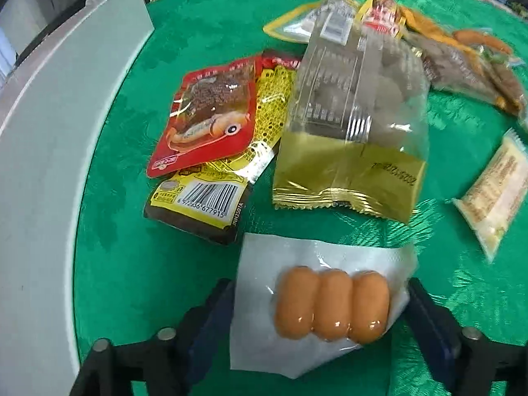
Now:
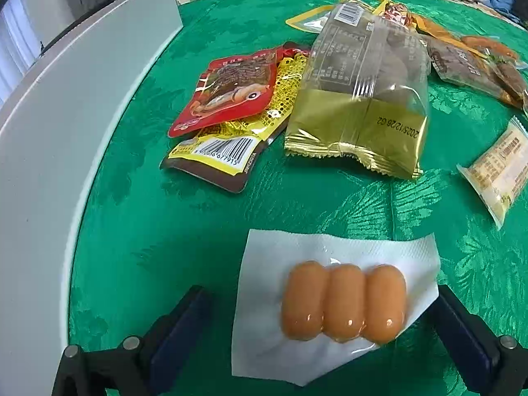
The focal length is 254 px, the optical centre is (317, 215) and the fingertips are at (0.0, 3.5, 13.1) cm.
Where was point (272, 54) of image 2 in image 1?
[250, 67]
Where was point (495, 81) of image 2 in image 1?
[490, 85]
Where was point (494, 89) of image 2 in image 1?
[489, 94]
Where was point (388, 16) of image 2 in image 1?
[376, 15]
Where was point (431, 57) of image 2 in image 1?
[424, 64]
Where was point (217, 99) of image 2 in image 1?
[194, 128]
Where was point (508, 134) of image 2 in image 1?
[504, 152]
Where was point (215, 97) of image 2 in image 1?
[192, 126]
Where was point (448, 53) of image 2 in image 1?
[442, 57]
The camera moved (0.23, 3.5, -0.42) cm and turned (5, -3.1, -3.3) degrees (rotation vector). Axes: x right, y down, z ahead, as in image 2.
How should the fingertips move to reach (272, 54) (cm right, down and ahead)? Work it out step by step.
Match in image 1: (250, 67)
Lens distortion: too large to triangulate
Depth ≈ 18.1 cm
Right of the camera ≈ -3.8 cm
Down from the camera ≈ -13.5 cm
Offset = (right, down, depth) − fingertips = (-3.8, -13.5, 18.1) − (0.0, 3.5, 13.1) = (-3.8, -17.0, 5.0) cm
If I closed now, would that point be between the fingertips? no
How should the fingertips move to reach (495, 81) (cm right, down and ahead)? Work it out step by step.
Match in image 1: (490, 85)
Lens distortion: too large to triangulate
Depth ≈ 17.8 cm
Right of the camera ≈ 17.6 cm
Down from the camera ≈ -13.2 cm
Offset = (right, down, depth) − fingertips = (17.6, -13.2, 17.8) − (0.0, 3.5, 13.1) = (17.6, -16.7, 4.7) cm
If I closed now, would that point be between the fingertips? no
